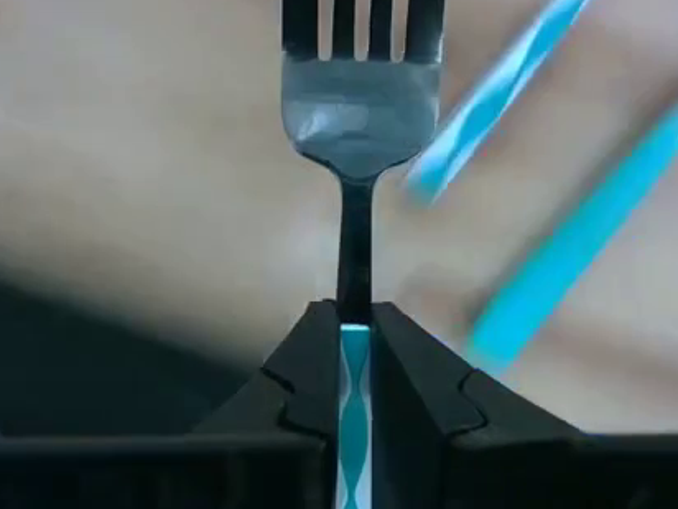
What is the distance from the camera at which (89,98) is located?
0.675 feet

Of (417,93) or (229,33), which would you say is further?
(229,33)

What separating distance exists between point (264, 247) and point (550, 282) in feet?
0.378

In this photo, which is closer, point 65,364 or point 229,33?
point 229,33

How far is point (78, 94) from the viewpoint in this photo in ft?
0.674

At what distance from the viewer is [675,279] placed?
213mm

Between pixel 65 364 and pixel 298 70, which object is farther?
pixel 65 364

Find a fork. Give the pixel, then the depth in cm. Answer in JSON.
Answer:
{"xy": [356, 94], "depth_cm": 10.2}

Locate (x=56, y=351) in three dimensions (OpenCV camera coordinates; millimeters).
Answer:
(-125, 43, 232)

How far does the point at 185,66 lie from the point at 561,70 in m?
0.140

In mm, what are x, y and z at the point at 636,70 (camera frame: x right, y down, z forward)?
(106, -66, 194)

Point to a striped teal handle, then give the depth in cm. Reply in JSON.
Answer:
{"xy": [512, 79], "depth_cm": 19.6}

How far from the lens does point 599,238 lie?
211mm

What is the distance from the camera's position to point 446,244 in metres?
0.215

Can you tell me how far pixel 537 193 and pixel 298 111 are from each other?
0.135 m

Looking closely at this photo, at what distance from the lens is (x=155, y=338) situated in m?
0.231

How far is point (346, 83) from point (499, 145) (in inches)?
4.61

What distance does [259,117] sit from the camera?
20.5 cm

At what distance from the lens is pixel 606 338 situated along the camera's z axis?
0.221m
